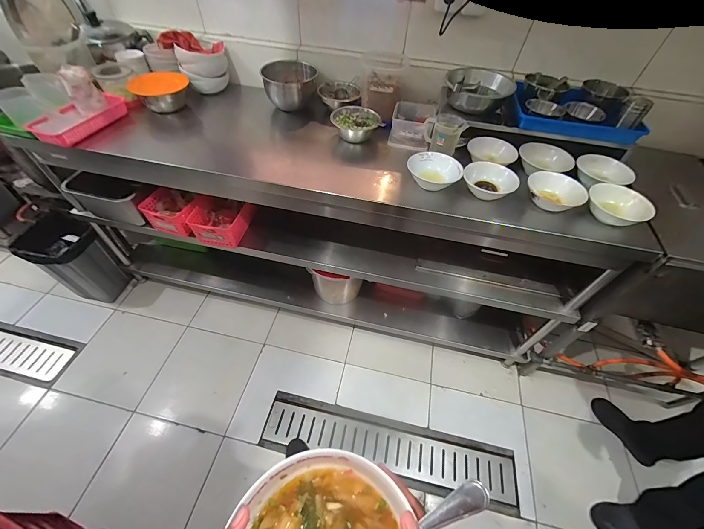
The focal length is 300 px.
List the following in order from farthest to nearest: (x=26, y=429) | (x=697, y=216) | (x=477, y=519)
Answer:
(x=26, y=429) → (x=477, y=519) → (x=697, y=216)

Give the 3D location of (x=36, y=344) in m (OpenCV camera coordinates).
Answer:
(-1.568, 0.399, 1.500)

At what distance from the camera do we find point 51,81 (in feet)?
3.56

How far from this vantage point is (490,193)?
0.90m

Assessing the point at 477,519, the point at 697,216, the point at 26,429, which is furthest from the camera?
the point at 26,429

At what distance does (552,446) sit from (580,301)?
26.79 inches

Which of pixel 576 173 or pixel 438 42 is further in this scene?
pixel 438 42

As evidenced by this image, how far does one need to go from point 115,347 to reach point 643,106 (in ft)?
7.60

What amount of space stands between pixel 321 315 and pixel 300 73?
110.3cm

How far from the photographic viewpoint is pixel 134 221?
4.186 feet

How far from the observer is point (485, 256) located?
1.21 meters

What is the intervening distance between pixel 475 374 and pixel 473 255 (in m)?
0.60

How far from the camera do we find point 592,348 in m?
1.55

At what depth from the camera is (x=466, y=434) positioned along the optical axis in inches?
50.15

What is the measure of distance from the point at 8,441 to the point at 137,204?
114.6 centimetres

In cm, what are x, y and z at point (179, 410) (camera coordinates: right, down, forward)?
(-80.5, 67.8, 140.6)

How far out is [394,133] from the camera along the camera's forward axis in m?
1.04

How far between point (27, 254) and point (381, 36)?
1.72m

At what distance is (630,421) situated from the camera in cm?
128.0

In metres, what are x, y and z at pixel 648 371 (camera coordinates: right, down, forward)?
(1.346, 0.486, 1.369)

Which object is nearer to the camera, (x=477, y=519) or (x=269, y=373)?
(x=477, y=519)

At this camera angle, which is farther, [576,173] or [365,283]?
[365,283]

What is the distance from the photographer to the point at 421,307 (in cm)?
146.0
